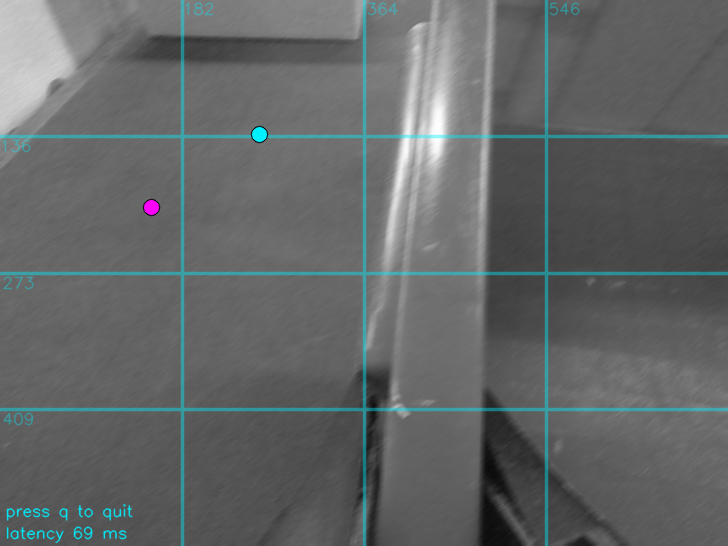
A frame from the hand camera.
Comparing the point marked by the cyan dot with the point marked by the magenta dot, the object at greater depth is the point marked by the cyan dot.
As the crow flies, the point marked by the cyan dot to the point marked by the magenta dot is 22.1 cm.
